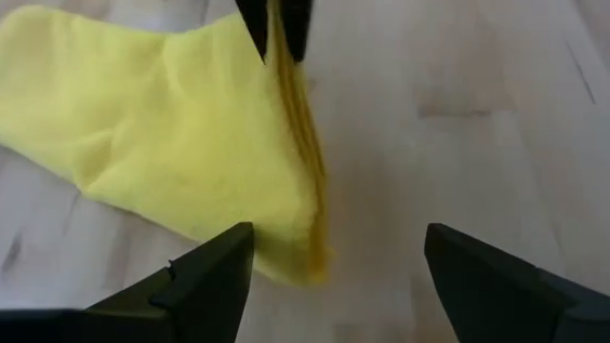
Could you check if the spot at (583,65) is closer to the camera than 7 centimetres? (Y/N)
N
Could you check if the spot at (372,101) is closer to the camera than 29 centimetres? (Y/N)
Y
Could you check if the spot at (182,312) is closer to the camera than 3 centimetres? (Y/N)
N
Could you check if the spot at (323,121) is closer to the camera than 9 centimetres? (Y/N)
N
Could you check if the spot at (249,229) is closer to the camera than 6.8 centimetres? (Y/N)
N
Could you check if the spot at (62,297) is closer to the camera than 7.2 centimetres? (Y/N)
N
